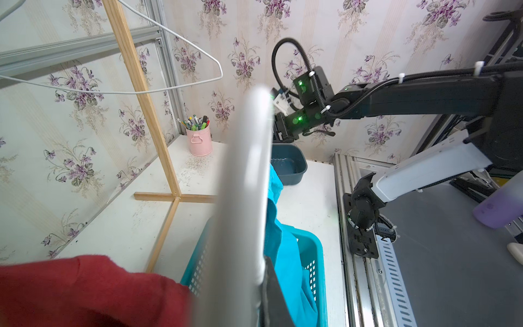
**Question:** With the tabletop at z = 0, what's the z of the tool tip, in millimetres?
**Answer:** 386

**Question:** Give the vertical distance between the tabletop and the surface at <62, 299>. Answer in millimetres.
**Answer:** 374

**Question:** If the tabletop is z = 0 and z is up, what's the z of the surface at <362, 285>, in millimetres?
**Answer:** 0

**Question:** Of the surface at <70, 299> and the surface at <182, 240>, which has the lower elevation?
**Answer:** surface at <182, 240>

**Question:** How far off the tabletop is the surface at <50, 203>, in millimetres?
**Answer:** 94

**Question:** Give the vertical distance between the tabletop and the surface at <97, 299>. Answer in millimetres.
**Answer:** 362

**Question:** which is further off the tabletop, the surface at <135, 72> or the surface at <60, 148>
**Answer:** surface at <135, 72>

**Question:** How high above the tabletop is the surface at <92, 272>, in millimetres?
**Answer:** 372

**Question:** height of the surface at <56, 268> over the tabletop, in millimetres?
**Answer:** 384

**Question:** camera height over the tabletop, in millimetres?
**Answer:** 486

